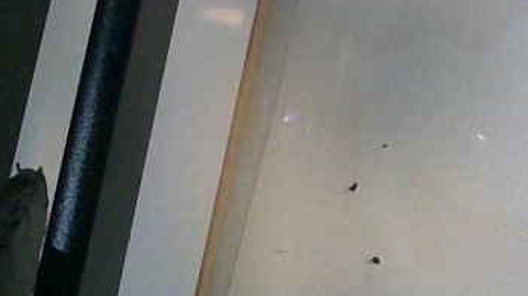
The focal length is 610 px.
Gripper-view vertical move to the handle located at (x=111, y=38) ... up
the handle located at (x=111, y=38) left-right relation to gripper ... left
